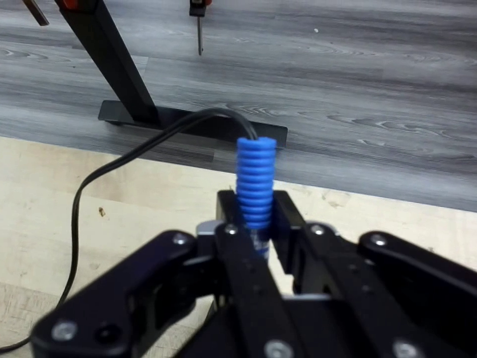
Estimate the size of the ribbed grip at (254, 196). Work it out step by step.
True size ~ 4.0 cm
Endpoints: (254, 229), (256, 140)
Size in pixels = sqrt((256 - 254)**2 + (229 - 140)**2) = 89 px
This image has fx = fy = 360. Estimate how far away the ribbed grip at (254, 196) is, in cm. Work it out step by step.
Depth = focal length * true size / size in pixels = 360 * 4.0 / 89 = 16.2 cm
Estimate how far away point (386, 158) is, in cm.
123.3
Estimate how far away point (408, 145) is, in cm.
123.4
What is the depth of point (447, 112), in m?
1.247
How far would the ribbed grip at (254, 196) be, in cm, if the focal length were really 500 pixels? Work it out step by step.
Depth = focal length * true size / size in pixels = 500 * 4.0 / 89 = 22.5 cm
